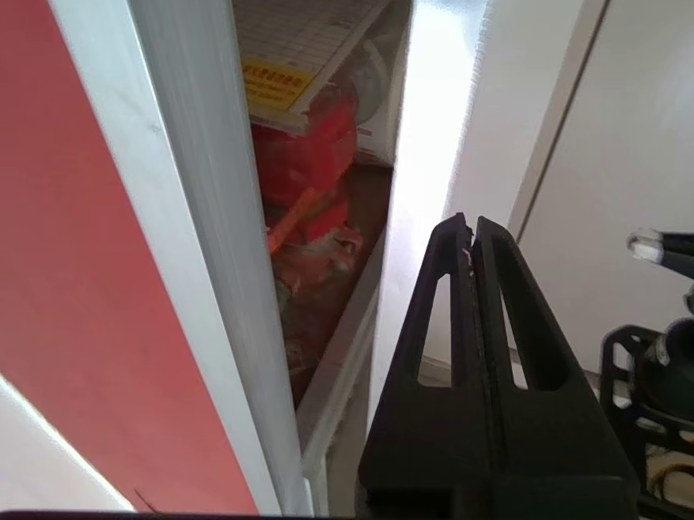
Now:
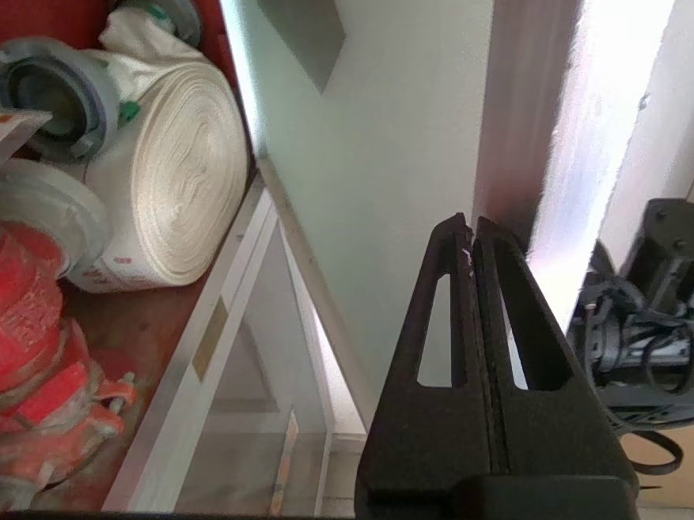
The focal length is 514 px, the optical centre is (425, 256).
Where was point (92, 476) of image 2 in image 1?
[323, 301]
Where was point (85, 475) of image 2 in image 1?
[313, 294]
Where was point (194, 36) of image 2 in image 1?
out of view
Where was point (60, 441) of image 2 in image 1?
[311, 258]
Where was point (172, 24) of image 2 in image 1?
out of view
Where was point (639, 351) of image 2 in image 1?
out of view
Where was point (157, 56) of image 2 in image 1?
out of view
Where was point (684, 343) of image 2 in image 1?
out of view
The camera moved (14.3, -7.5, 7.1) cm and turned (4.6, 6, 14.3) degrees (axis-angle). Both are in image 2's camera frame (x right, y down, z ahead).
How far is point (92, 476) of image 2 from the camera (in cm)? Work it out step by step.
In image 1: (323, 301)
Lens distortion: small
Without the rotation = (323, 301) rotated by (-4.6, -6, -14.3) degrees = (285, 376)
Shift in x = 285 - 92 = 193 px
Pixels from centre = 285 - 425 = -140 px
Depth = (focal length * move right - pixels from centre * move ahead) / shift = (514 * 14.3 - (-140) * 7.1) / 193 = (7350.2 - (-994)) / 193 = 8344.2 / 193 = 43.2 cm
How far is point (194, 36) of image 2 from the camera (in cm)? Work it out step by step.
In image 1: out of view, so can't triangulate
Depth by eye ≈ 63.9 cm
